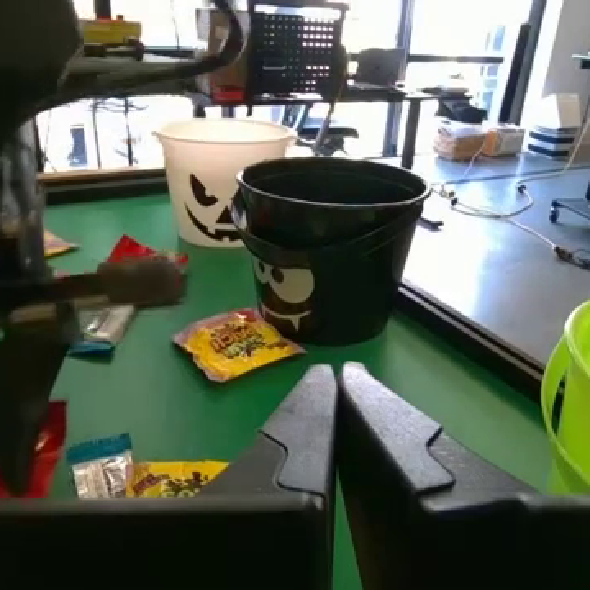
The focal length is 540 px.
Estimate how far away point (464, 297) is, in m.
2.500
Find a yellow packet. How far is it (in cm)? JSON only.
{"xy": [176, 477], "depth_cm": 27.0}
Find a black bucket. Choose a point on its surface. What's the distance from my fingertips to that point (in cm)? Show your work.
Where the fingertips would meet: at (342, 388), depth ~ 10.9 cm
Black bucket: at (289, 205), depth ~ 35.2 cm
Ahead = object depth - fingertip depth = 35.2 - 10.9 = 24.3 cm
Right of the fingertips ~ -1.1 cm
Down from the fingertips ~ -7.9 cm
Straight-line distance = sqrt(ahead**2 + right**2 + down**2) = sqrt(24.3**2 + (-1.1)**2 + (-7.9)**2) = 25.6 cm
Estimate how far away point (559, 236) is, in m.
3.290
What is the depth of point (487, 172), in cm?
457.4
